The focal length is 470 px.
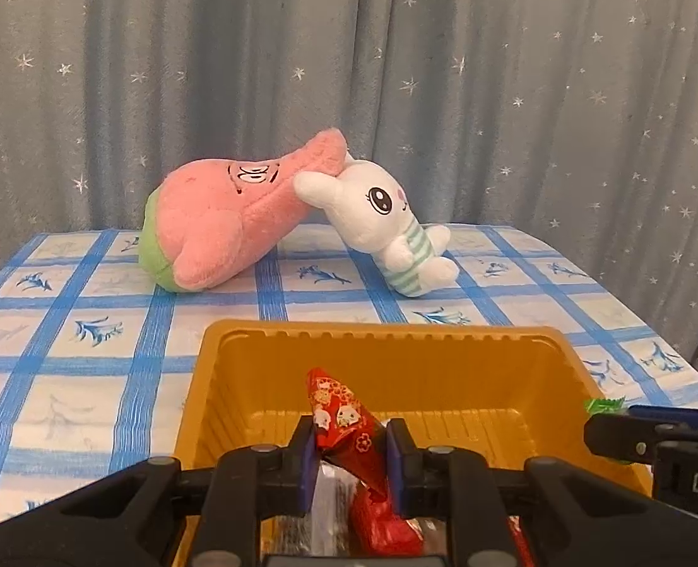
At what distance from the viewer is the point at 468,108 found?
70.5 centimetres

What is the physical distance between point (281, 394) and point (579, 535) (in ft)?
0.95

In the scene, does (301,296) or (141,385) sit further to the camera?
(301,296)

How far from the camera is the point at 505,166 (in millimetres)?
787

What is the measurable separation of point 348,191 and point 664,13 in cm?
84.7

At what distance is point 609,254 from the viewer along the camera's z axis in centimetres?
100.1

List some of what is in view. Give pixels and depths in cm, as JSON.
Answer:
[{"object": "orange tray", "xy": [387, 350], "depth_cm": 33.3}, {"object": "pink plush", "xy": [235, 218], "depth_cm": 44.2}, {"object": "red patterned candy", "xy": [346, 426], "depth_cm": 13.9}, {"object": "white rabbit plush", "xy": [387, 224], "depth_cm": 45.9}, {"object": "grey starred curtain", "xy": [431, 73], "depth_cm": 64.9}]

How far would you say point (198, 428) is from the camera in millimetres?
238

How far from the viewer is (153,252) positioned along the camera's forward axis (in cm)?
44.4

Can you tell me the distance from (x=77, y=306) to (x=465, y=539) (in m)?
0.49

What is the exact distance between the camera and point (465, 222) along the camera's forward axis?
82.7cm

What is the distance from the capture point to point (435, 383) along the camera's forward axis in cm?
34.4

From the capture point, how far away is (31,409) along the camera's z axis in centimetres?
30.2

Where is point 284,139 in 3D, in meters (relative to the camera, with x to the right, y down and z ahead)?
(-0.089, -0.201, 0.631)

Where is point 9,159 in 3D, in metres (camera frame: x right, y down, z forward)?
(-0.527, -0.202, 0.574)

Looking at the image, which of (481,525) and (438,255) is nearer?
(481,525)

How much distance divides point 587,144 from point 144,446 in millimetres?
841
